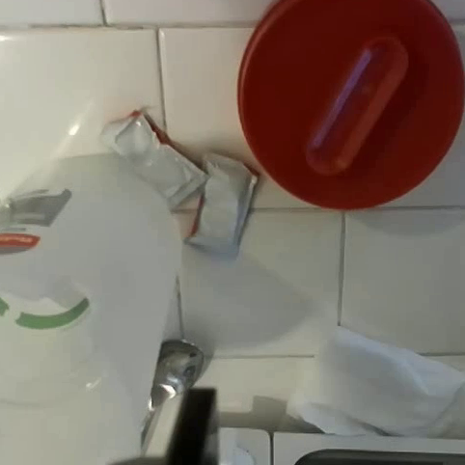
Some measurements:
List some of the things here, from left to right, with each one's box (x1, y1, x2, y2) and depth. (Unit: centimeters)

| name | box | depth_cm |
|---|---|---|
| small foil packet | [100, 111, 206, 208] | 43.2 |
| metal spoon | [141, 340, 206, 454] | 50.4 |
| small foil packet | [186, 153, 258, 254] | 44.5 |

